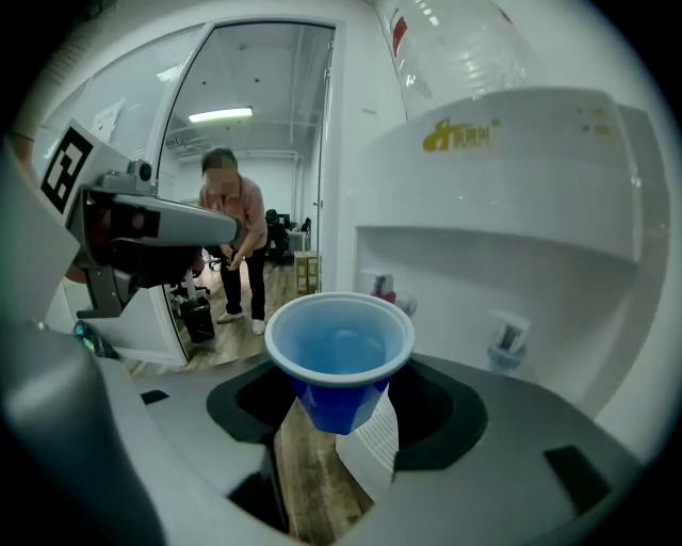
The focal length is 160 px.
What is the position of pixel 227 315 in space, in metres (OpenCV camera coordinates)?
(-1.037, 0.387, 1.253)

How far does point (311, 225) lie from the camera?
3.590 meters

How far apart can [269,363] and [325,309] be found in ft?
0.139

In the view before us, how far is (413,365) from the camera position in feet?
0.203

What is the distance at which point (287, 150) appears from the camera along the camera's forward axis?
3275 millimetres

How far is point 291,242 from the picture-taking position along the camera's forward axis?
3.871 meters

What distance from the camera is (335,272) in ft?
2.712

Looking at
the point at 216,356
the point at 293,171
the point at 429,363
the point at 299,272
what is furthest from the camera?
the point at 293,171

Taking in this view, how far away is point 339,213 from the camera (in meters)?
0.746

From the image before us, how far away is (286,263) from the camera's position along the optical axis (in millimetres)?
3519

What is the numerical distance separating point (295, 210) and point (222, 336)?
11.785 ft

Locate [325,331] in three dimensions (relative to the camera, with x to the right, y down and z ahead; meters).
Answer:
(-0.010, 0.036, 0.094)

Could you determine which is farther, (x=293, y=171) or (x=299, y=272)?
(x=293, y=171)

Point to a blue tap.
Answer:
[505, 339]

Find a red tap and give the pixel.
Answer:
(383, 287)

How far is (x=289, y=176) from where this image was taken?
364.5 centimetres

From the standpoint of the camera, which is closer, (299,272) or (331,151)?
(331,151)

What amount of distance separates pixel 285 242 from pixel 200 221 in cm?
360.2

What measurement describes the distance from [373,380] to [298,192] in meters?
4.463
